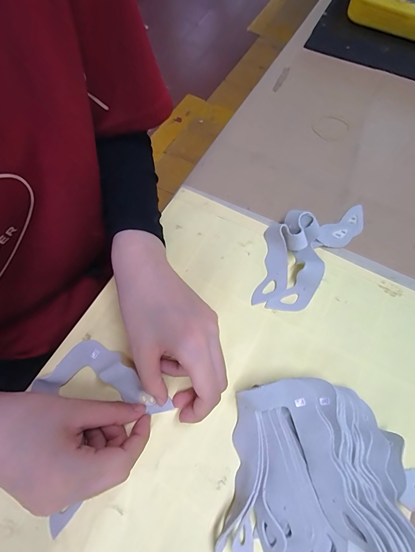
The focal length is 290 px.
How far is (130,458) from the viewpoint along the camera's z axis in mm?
209

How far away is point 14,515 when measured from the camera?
22.2 centimetres

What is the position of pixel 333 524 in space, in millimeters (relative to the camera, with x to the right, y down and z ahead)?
(88, 174, 203)

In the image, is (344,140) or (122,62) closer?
(122,62)

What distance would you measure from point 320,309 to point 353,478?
0.448ft

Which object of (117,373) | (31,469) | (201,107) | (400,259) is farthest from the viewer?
(201,107)

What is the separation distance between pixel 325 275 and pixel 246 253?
84mm

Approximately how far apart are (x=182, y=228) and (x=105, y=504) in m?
0.26

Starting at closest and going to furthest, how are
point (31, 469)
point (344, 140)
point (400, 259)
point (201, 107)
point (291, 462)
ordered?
1. point (31, 469)
2. point (291, 462)
3. point (400, 259)
4. point (344, 140)
5. point (201, 107)

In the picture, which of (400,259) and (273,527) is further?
(400,259)

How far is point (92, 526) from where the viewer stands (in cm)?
21.9

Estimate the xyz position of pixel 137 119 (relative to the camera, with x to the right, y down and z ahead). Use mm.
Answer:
(-72, -162, 298)

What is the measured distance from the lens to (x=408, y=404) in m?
0.25

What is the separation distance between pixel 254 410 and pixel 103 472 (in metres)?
0.12

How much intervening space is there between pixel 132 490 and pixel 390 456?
0.645ft

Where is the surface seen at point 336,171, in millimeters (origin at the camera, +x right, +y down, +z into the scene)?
(155, -126, 350)

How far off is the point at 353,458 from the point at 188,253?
0.740 feet

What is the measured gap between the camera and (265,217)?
0.33 meters

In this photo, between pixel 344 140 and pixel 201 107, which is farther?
pixel 201 107

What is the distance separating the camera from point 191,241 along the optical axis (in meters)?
0.32

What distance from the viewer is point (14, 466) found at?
183mm

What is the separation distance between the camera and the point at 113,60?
249 millimetres

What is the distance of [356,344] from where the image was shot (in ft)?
0.89
